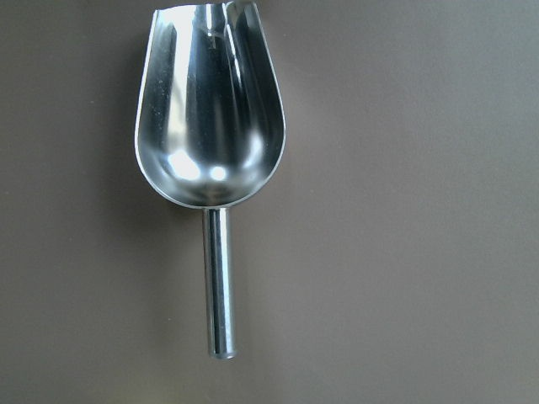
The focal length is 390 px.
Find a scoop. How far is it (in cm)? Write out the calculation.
Location: (210, 128)
Endpoints: (141, 169), (265, 183)
Size in the image = sqrt((265 - 141)^2 + (183 - 169)^2) = 125 px
Physical size: about 7.8 cm
Depth = focal length * physical size / size in the image = 390 * 7.8 / 125 = 24.3 cm
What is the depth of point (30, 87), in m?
0.291
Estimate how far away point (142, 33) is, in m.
0.282
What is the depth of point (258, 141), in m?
0.261
